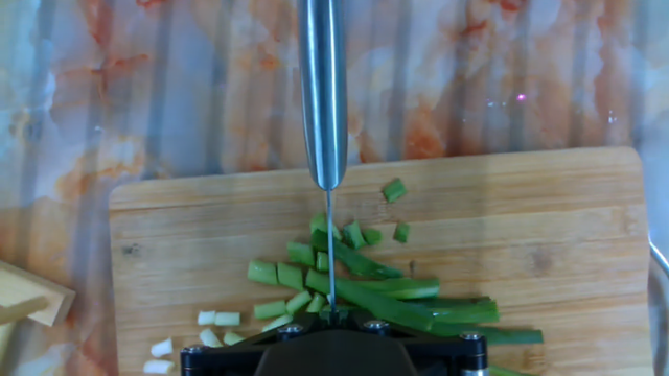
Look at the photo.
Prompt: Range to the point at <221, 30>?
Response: Roughly 319 millimeters.

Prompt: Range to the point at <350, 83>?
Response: Roughly 319 millimeters.

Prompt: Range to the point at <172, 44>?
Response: Roughly 319 millimeters.

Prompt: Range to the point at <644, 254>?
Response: Roughly 299 millimeters.

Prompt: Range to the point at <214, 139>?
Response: Roughly 317 millimeters.

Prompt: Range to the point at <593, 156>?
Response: Roughly 301 millimeters.

